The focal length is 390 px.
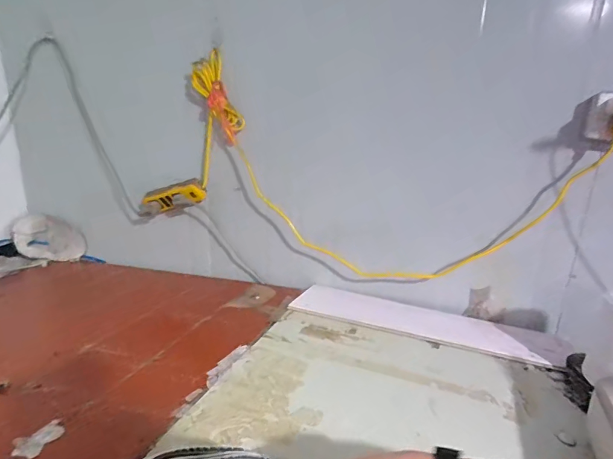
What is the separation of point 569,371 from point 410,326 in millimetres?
369

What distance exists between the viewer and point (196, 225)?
115.0cm

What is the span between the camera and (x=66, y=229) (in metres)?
1.308

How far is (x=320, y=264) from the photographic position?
1046 mm

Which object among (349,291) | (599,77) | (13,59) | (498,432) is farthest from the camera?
(13,59)

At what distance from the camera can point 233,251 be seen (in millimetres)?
1120

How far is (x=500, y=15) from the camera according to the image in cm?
77.0

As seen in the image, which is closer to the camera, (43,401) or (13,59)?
(43,401)

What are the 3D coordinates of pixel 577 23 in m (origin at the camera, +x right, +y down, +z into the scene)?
(0.498, -0.379, 0.676)

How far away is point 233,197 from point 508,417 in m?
0.808

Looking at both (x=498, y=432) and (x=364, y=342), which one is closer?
(x=498, y=432)

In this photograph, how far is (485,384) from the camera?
0.671 meters

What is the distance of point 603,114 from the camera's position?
26.13 inches

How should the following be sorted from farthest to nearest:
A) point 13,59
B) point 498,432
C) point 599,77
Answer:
point 13,59 → point 599,77 → point 498,432

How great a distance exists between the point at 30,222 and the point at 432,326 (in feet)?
4.313

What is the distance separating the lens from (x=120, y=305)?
43.71 inches

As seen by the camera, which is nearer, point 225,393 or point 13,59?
point 225,393

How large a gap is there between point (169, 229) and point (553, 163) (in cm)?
103.5

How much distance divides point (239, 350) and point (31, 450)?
1.097ft

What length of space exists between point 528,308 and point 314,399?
56.1 cm

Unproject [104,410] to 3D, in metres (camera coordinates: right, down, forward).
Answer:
(-0.309, 0.279, 0.615)

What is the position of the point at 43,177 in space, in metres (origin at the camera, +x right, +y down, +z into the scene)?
(-0.856, -0.170, 1.323)

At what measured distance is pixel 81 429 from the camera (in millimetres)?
582
